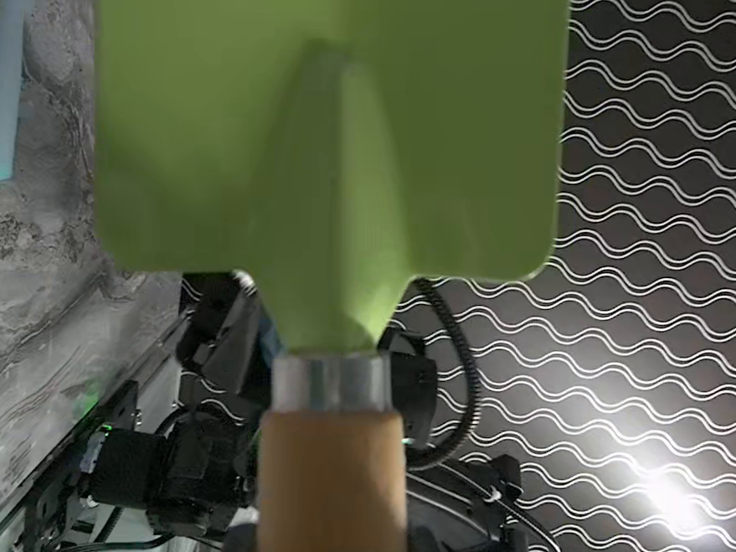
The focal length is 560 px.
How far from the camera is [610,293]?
0.802 m

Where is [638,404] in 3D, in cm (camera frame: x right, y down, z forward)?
(39.1, 17.2, 84.6)

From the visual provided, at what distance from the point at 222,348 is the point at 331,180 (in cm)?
17.3

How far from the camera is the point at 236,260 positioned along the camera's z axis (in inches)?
3.61

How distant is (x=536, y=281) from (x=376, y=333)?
74.7cm

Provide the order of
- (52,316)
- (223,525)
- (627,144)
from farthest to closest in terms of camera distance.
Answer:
1. (627,144)
2. (223,525)
3. (52,316)

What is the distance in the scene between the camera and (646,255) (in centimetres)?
78.8

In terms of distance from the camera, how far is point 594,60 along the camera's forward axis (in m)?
0.733

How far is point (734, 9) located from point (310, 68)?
84.1 cm

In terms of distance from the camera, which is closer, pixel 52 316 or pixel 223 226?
pixel 223 226

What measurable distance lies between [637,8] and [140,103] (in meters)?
0.798

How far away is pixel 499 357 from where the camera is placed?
2.725 ft

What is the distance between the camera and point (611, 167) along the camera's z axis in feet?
2.498

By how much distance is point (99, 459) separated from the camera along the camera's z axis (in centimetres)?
50.8

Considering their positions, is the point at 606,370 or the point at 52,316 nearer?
the point at 52,316

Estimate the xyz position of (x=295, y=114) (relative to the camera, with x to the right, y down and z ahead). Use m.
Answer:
(-0.012, -0.025, 0.091)

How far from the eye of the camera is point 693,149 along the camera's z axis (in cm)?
75.5

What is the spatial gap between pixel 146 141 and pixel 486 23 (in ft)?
0.193

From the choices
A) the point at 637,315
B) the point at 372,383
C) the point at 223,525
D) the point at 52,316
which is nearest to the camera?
the point at 372,383

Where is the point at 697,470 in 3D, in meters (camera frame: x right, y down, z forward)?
(0.487, 0.266, 0.873)

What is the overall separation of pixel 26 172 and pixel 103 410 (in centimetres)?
27.7

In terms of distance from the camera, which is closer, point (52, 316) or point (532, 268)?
point (532, 268)

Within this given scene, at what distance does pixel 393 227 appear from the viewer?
9.4cm
